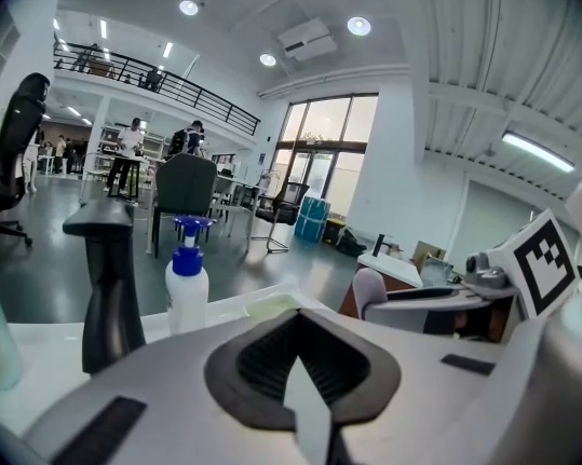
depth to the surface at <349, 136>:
360 cm
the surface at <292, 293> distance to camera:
35 cm
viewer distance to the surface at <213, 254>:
143 cm
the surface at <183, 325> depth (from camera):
13 cm
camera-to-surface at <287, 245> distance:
242 cm
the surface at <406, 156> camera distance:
267 cm
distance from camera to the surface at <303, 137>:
439 cm
